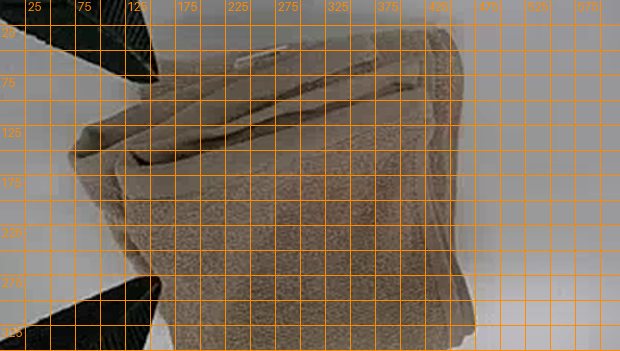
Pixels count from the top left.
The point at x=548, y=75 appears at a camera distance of 265 mm.
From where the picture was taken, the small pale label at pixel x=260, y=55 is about 237 mm away.
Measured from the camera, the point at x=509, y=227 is 289 mm away.
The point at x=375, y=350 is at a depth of 245 mm.
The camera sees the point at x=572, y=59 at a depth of 264 mm.
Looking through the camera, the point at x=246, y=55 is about 239 mm away.
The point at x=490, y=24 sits 254 mm from the camera.
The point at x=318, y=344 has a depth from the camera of 244 mm.
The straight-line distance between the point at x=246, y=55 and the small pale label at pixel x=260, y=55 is 8 mm.
